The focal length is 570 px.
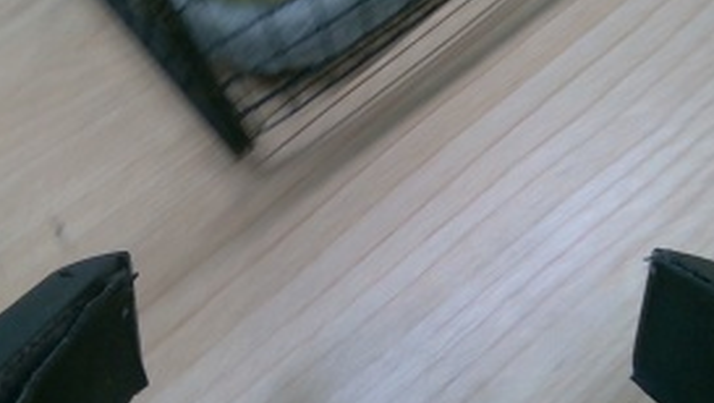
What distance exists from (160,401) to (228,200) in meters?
0.058

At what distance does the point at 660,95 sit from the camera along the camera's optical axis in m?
0.159

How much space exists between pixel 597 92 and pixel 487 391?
3.46 inches

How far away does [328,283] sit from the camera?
0.480ft

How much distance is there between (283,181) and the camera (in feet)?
0.534

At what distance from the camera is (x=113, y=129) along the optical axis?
0.596ft

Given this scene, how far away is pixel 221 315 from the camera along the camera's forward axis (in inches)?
5.76

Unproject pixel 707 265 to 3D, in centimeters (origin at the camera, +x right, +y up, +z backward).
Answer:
(5.1, -1.0, -8.5)

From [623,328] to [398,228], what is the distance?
58 mm

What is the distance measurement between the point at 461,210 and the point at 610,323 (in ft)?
0.146

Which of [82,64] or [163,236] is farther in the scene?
[82,64]

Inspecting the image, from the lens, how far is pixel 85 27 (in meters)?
0.208

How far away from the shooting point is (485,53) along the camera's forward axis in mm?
174

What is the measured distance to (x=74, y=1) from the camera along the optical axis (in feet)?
0.707

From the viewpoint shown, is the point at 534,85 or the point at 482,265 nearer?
the point at 482,265

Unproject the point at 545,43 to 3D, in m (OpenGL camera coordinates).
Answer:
(0.055, 0.046, -0.172)

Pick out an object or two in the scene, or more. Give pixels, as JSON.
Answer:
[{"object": "wire basket", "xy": [221, 126]}]

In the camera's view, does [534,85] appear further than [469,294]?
Yes
